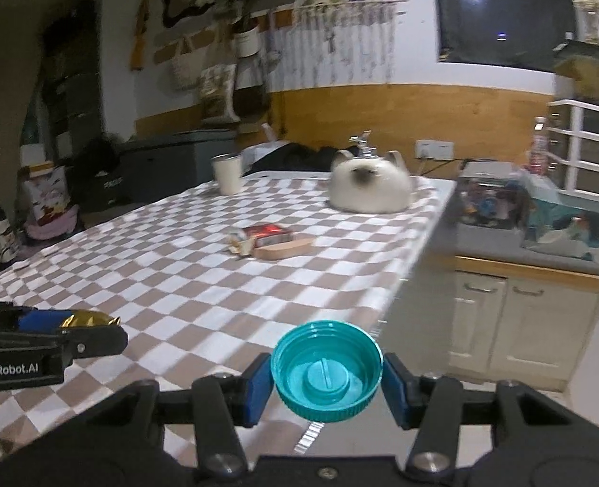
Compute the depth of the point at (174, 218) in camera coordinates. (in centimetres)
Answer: 78.8 centimetres
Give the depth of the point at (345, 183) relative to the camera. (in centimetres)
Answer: 70.3 centimetres
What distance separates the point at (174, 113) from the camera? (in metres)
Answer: 2.192 metres
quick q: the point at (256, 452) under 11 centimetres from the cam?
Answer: No
